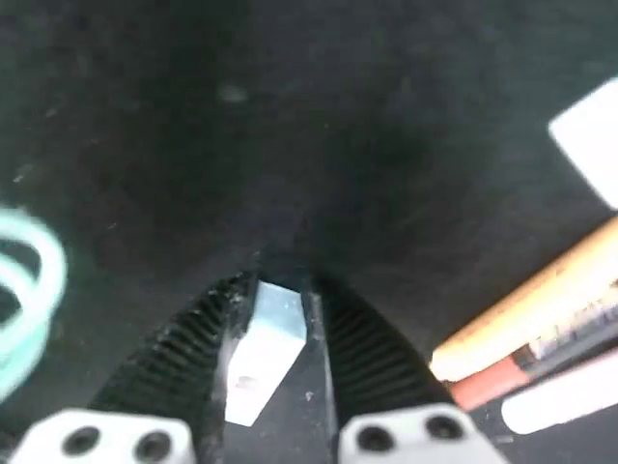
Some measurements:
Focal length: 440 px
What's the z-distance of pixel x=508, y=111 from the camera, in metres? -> 0.09 metres
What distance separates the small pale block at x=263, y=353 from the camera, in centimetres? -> 12 centimetres
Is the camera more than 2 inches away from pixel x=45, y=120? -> yes
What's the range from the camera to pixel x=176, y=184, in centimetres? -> 11 centimetres
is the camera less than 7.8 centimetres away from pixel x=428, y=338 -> no
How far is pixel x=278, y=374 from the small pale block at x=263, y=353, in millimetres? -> 10 millimetres
